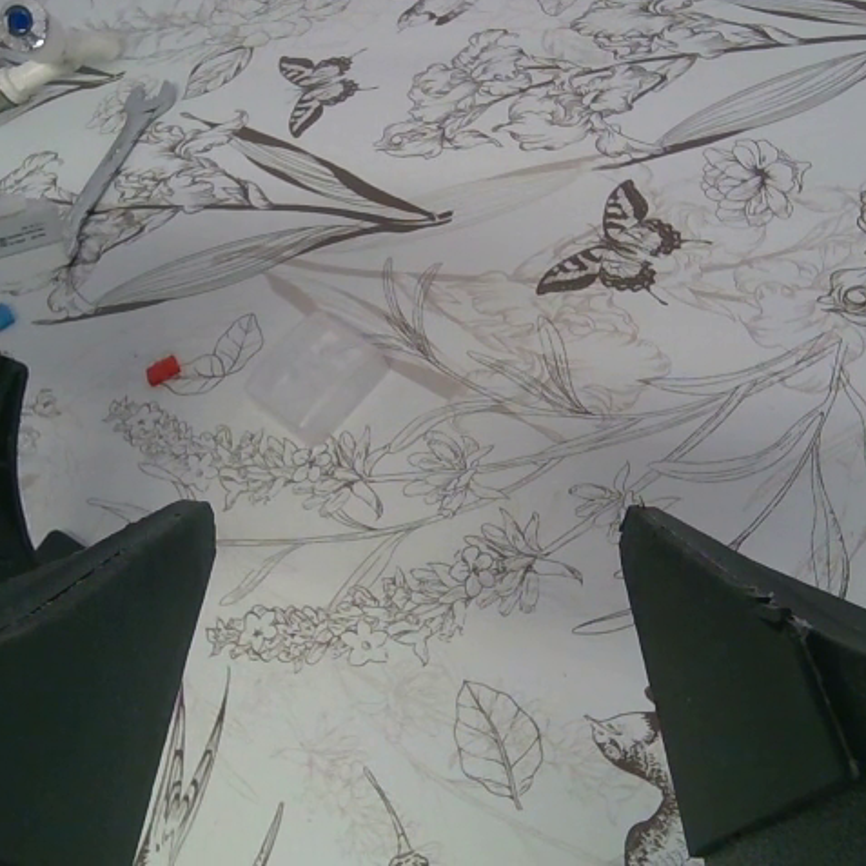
Measured along the approach axis, the fingertips are short of the red fuse at (x=160, y=371) by 21 centimetres.
The off-center distance of the red fuse at (x=160, y=371) from the gripper centerline is 15 centimetres left.
Moving straight along its axis, the tool tip reaches the level of the blue fuse at (x=4, y=320) after 27 centimetres.
With respect to the gripper tips, the lateral displacement of the blue fuse at (x=4, y=320) is 27 centimetres left.
